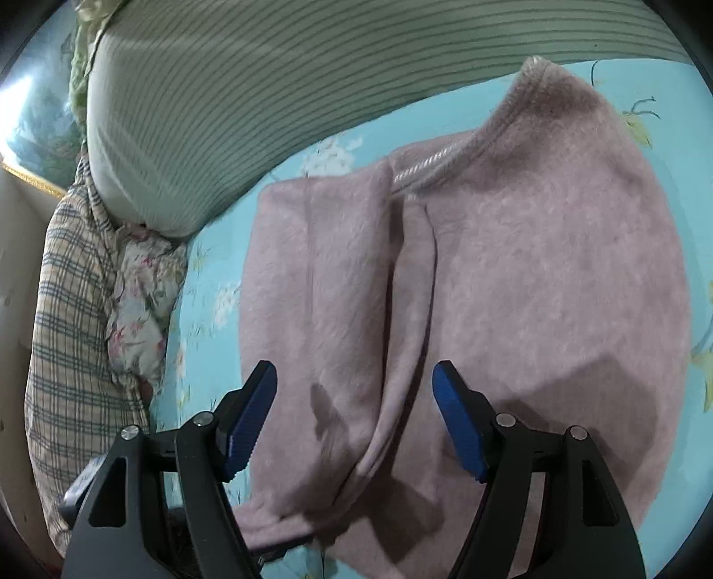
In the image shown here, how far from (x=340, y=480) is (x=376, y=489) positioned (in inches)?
0.93

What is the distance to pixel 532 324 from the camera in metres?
0.10

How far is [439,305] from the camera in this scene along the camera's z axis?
5.35 inches

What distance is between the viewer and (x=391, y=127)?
0.18 meters

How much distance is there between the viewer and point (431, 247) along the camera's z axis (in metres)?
0.14

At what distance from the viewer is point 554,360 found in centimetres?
9.0

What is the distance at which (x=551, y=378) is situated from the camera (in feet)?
0.29

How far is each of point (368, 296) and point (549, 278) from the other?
8.7 cm

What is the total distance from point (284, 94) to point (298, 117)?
0.03 metres

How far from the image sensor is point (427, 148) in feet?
0.50

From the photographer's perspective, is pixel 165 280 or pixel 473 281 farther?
pixel 165 280

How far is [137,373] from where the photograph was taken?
1.786 ft

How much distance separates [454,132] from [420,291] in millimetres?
108

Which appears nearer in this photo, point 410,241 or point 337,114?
point 410,241

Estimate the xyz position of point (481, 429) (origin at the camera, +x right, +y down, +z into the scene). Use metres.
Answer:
(0.037, 0.040, 0.067)

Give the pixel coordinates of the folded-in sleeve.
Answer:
(320,311)

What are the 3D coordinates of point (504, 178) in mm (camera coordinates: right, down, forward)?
(78, -60, 117)

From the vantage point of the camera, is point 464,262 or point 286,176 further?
point 286,176
